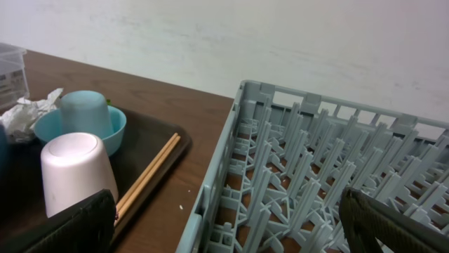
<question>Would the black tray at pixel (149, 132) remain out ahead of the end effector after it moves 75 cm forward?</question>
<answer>no</answer>
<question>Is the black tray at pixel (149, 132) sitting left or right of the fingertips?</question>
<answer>left</answer>
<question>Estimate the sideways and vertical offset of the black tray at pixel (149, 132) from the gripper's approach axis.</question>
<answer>left 14 cm, down 11 cm</answer>
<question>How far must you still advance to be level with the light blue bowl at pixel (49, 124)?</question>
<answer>22 cm</answer>
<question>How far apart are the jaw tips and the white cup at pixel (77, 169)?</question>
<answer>18 cm</answer>
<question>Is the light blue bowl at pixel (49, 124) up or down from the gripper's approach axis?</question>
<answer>down</answer>
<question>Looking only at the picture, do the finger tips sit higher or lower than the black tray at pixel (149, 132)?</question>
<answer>lower</answer>
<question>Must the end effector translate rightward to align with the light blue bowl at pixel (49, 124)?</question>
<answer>no</answer>
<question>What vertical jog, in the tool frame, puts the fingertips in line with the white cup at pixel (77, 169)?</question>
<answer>down 6 cm</answer>
